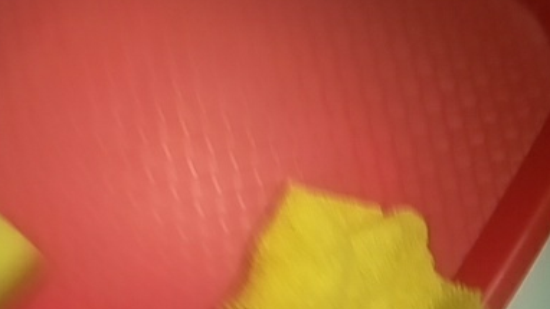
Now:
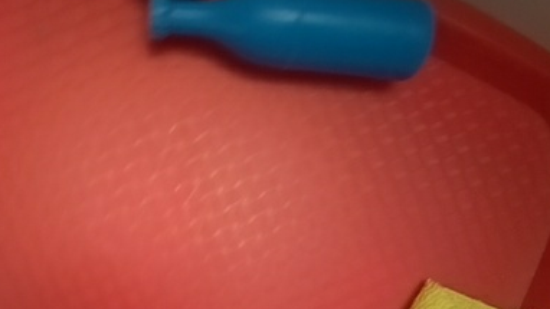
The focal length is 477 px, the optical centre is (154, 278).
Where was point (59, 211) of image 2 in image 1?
out of view
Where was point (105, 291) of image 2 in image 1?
[31, 97]
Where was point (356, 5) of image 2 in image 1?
out of view
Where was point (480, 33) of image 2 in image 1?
out of view
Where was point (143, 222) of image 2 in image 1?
[83, 31]
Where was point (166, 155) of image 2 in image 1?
out of view
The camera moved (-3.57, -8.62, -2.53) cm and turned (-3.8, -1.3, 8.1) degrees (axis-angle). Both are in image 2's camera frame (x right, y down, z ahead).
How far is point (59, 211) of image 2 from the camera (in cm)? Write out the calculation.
Match in image 1: out of view, so can't triangulate
Estimated depth: about 21.2 cm
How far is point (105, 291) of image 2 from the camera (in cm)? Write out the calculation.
Match in image 1: (31, 97)
Lens distortion: small
Corrected for the turn = (31, 97) rotated by (3.8, 1.3, -8.1) degrees = (12, 80)
Parallax in y = 80 - 291 = -211 px
Pixels from centre = 80 - 278 = -198 px
Depth = (focal length * move down - pixels from centre * move ahead) / parallax = (477 * (-8.62) - (-198) * (-2.53)) / (-211) = (-4111.74 - 500.94) / (-211) = -4612.68 / (-211) = 21.9 cm
